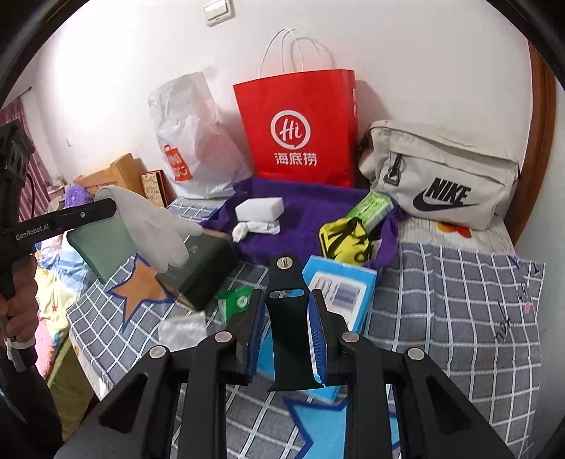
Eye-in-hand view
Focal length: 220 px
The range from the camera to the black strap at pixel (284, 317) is 118 mm.
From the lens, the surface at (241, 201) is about 460 mm away.
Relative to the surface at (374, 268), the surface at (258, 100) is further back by 99 mm.
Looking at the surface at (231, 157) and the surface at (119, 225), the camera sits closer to the surface at (119, 225).
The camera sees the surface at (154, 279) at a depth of 367 mm.
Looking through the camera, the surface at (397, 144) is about 336 mm away.
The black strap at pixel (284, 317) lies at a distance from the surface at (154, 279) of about 362 mm.
